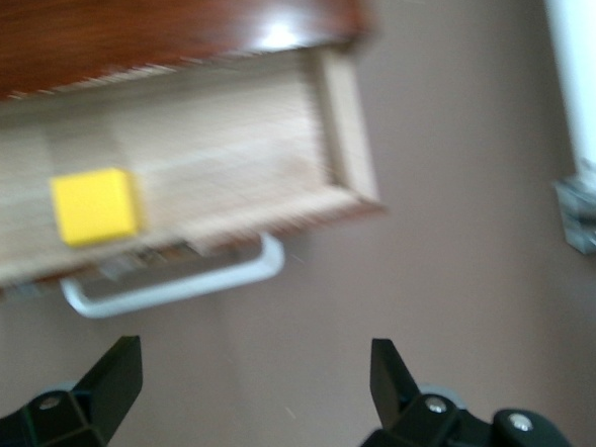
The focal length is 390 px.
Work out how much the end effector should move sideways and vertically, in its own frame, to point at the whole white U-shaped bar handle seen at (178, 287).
7.4 centimetres to the left, then 2.3 centimetres down

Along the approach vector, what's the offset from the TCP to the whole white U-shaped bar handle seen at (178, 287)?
14.8 centimetres

